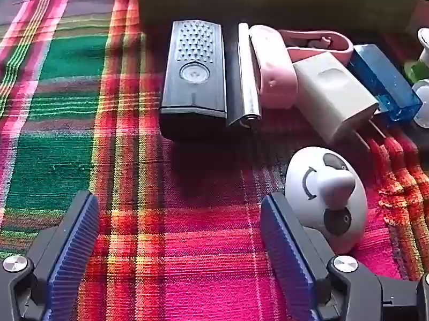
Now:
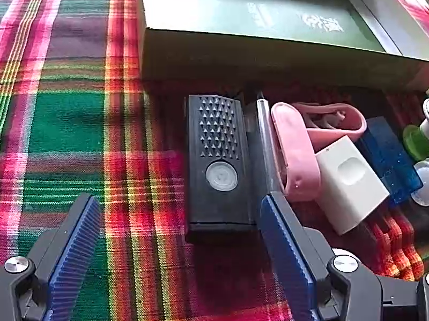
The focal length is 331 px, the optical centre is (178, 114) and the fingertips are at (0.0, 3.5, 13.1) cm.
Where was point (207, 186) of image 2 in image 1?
[179, 81]
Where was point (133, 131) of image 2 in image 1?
[129, 60]
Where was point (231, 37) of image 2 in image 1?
out of view
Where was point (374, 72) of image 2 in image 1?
[367, 11]
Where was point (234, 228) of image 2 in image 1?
[202, 112]
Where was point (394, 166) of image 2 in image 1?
[389, 86]
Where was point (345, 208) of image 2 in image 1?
[326, 110]
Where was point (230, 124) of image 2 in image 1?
[208, 39]
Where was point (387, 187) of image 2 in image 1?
[381, 104]
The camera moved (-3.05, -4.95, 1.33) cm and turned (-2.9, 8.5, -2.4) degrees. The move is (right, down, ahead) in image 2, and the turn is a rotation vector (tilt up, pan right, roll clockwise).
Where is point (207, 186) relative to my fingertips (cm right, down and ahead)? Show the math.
Match in image 1: (179, 81)
Lens distortion: small
With the camera's turn undone = (179, 81) rotated by (2.9, -8.5, 2.4) degrees = (131, 63)
Disparity in y = 63 - 186 = -123 px
Pixels from centre = 63 - 114 = -51 px
Depth = (focal length × move down - pixels from centre × move ahead) / disparity = (331 × (-4.95) - (-51) × 1.33) / (-123) = (-1638.45 - (-67.83)) / (-123) = -1570.62 / (-123) = 12.8 cm
Right of the camera = (x - centre x) × depth / focal length = (207 - 178) × 12.8 / 331 = 1.1 cm
Down from the camera = (y - centre y) × depth / focal length = (186 - 114) × 12.8 / 331 = 2.8 cm
Offset = (right, down, depth) - fingertips = (1.1, 2.8, 12.8) - (0.0, 3.5, 13.1) = (1.1, -0.7, -0.3) cm
Between the fingers? yes
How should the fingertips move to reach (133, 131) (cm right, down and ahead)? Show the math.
Match in image 1: (129, 60)
Lens distortion: small
With the camera's turn undone = (129, 60) rotated by (2.9, -8.5, 2.4) degrees = (79, 37)
Disparity in y = 37 - 131 = -94 px
Pixels from centre = 37 - 114 = -77 px
Depth = (focal length × move down - pixels from centre × move ahead) / disparity = (331 × (-4.95) - (-77) × 1.33) / (-94) = (-1638.45 - (-102.41)) / (-94) = -1536.04 / (-94) = 16.3 cm
Right of the camera = (x - centre x) × depth / focal length = (133 - 178) × 16.3 / 331 = -2.2 cm
Down from the camera = (y - centre y) × depth / focal length = (131 - 114) × 16.3 / 331 = 0.8 cm
Offset = (right, down, depth) - fingertips = (-2.2, 0.8, 16.3) - (0.0, 3.5, 13.1) = (-2.2, -2.7, 3.2) cm
Between the fingers? no
